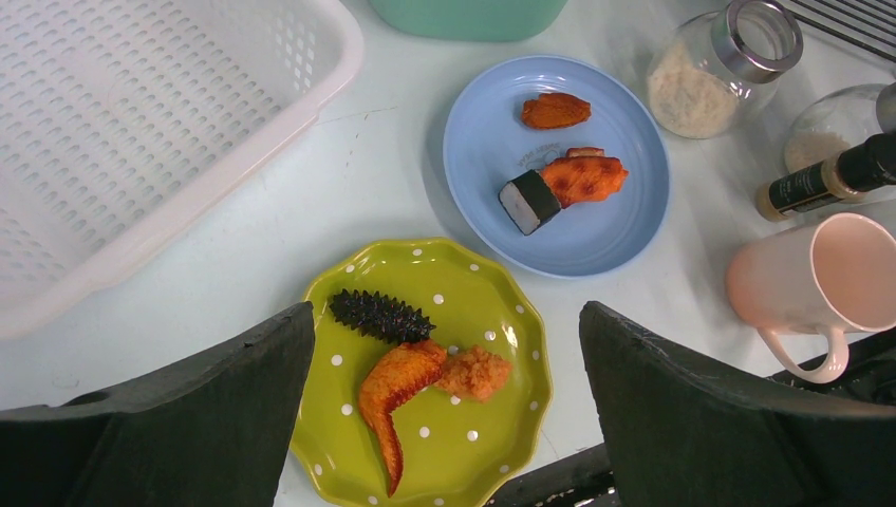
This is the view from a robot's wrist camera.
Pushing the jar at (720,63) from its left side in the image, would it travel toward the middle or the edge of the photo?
The edge
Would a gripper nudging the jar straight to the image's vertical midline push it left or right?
Left
